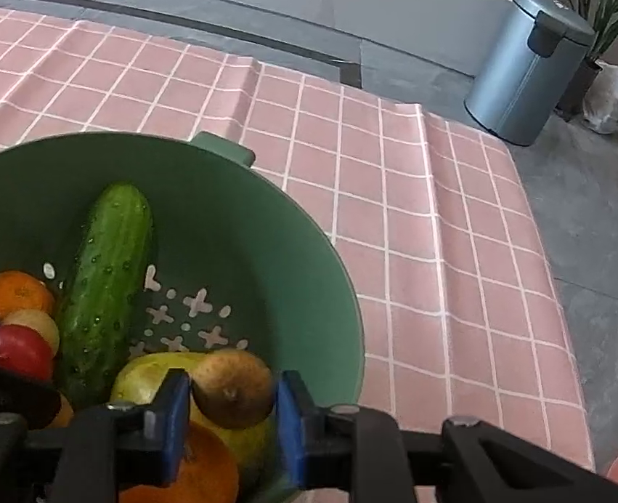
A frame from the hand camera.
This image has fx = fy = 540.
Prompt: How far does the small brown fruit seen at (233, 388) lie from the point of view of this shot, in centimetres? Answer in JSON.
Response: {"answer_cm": 12.7}

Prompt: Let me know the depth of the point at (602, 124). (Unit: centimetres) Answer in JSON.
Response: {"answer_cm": 168.6}

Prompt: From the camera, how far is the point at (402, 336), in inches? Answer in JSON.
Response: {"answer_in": 12.4}

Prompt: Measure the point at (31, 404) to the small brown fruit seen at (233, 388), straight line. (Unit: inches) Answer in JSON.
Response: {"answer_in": 2.8}

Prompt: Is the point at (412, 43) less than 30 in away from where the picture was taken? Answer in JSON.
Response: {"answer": false}

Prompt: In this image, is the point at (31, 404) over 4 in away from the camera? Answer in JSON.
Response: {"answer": true}

